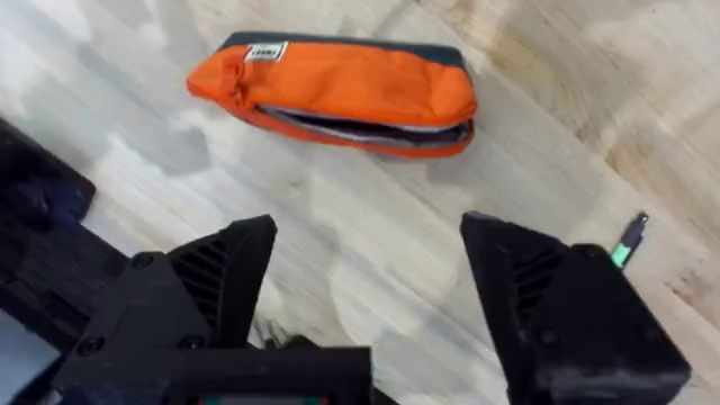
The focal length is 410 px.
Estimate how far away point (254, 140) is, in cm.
41.2
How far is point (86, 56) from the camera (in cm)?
41.1
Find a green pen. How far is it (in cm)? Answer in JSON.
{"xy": [631, 240], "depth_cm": 36.8}
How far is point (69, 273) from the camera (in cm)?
196.2
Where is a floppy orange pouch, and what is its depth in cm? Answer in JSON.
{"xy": [376, 96], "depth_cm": 27.7}
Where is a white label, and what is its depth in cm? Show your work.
Position in the image: (266, 52)
Opposite edges: (246, 54), (283, 51)
Apparent span = √((283 - 246)² + (54 - 51)²) = 37 px
Real span ≈ 2.9 cm
Distance from the camera = focal length · real span / apparent span = 410 · 2.9 / 37 = 32.1 cm
